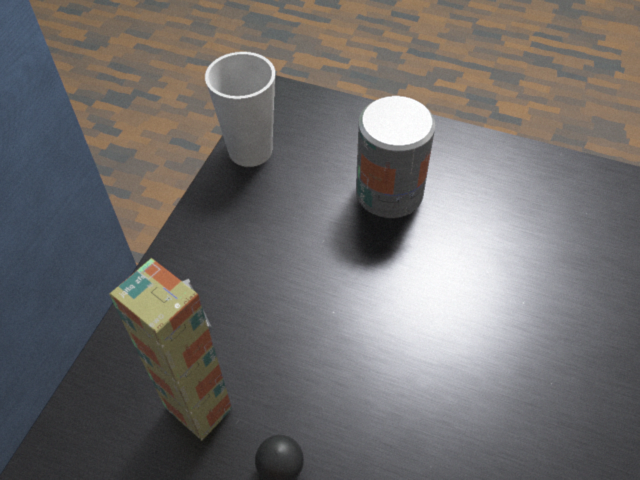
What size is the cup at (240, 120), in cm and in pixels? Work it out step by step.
Actual size: about 12.2 cm
Endpoints: (240, 52), (240, 164)
Apparent size = 164 - 52 = 112 px
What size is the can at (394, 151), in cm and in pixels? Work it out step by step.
Actual size: about 12.4 cm
Endpoints: (392, 217), (397, 97)
Apparent size = sqrt((397 - 392)^2 + (217 - 97)^2) = 120 px
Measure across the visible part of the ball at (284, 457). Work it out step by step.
Actual size: about 3.8 cm
Endpoints: (255, 457), (303, 457)
Apparent size = 303 - 255 = 48 px
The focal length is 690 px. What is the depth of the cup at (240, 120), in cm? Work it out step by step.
Depth = focal length * actual size / apparent size = 690 * 12.2 / 112 = 75.2 cm
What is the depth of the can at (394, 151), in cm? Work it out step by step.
Depth = focal length * actual size / apparent size = 690 * 12.4 / 120 = 71.3 cm
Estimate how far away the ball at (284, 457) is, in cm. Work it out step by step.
Depth = focal length * actual size / apparent size = 690 * 3.8 / 48 = 54.6 cm
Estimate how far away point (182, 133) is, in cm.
207.9
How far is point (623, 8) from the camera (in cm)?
241.3
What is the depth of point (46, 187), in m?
1.11
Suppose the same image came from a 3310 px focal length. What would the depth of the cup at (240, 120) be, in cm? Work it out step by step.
Depth = focal length * actual size / apparent size = 3310 * 12.2 / 112 = 360.6 cm
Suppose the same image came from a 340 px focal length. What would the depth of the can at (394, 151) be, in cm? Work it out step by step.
Depth = focal length * actual size / apparent size = 340 * 12.4 / 120 = 35.1 cm
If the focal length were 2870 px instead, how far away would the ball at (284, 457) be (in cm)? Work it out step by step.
Depth = focal length * actual size / apparent size = 2870 * 3.8 / 48 = 227.2 cm
